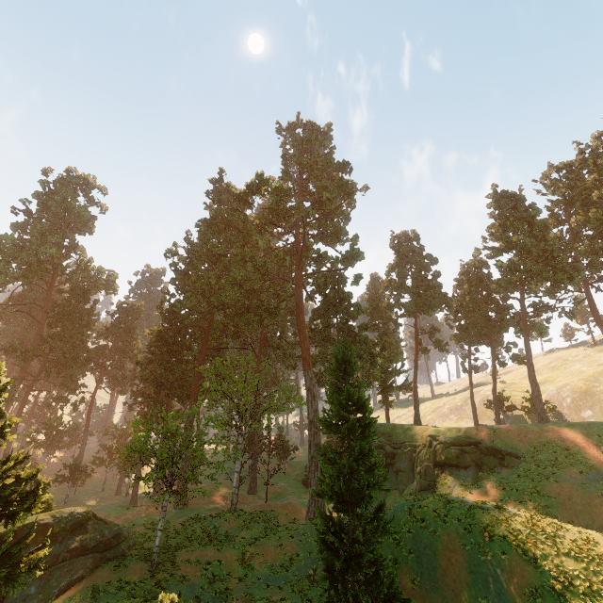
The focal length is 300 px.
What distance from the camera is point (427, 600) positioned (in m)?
17.8

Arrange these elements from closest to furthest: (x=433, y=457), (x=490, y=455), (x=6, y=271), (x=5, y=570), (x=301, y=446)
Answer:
(x=5, y=570), (x=490, y=455), (x=433, y=457), (x=6, y=271), (x=301, y=446)

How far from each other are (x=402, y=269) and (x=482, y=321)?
13.4 meters

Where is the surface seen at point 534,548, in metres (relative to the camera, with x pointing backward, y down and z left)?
(-16.52, 13.55, -12.77)

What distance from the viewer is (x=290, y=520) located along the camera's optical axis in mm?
31016

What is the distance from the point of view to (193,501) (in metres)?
34.9

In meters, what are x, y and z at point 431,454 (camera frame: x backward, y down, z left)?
(-33.09, 16.81, -14.22)

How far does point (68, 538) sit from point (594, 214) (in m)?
61.0

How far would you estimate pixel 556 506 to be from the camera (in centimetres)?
2242

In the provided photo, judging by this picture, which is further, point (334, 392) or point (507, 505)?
point (507, 505)

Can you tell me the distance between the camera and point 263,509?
32562 millimetres

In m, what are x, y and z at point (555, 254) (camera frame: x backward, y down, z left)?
(-34.72, -5.37, -29.24)

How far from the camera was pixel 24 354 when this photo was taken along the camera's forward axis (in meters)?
46.2

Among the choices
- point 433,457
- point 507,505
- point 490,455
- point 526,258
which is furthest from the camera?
point 526,258

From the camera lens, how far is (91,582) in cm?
1895

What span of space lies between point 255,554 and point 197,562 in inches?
172

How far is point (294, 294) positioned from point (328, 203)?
14611mm

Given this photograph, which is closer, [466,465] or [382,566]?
[382,566]

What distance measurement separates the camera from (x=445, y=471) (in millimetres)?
31453

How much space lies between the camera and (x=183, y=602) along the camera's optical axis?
32.9ft

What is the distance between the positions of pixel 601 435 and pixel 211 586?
34183 millimetres

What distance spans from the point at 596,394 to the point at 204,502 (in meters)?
53.4
